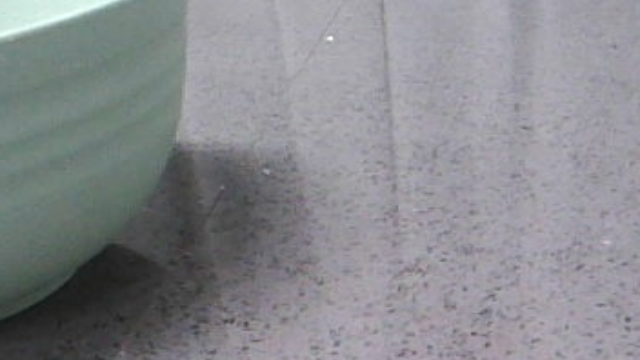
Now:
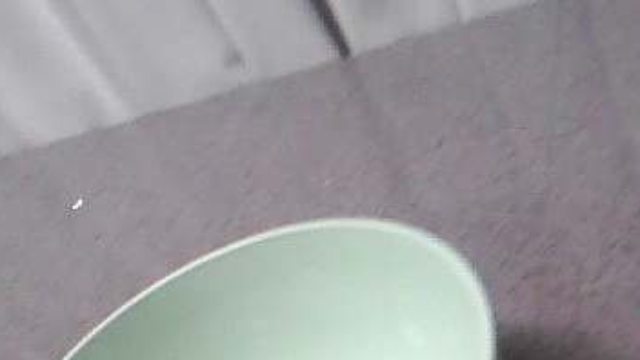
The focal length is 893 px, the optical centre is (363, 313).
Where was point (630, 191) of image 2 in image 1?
[370, 81]
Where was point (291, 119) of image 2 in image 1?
hidden
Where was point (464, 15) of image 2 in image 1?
out of view
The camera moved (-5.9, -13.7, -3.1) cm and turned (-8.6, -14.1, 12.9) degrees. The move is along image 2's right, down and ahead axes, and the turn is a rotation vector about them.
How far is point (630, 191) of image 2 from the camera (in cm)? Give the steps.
Same point in image 1: (370, 81)
Lens distortion: small
Without the rotation = (370, 81) rotated by (8.6, 14.1, -12.9) degrees = (526, -98)
Shift in y = -98 - 191 = -289 px
Pixels from centre = -98 - 313 = -411 px
Depth = (focal length × move down - pixels from centre × move ahead) / shift = (893 × (-13.7) - (-411) × (-3.1)) / (-289) = (-12234.1 - 1274.1) / (-289) = -13508.2 / (-289) = 46.7 cm
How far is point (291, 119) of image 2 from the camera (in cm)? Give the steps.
Same point in image 1: hidden, so can't triangulate
Estimated depth ≈ 70.4 cm
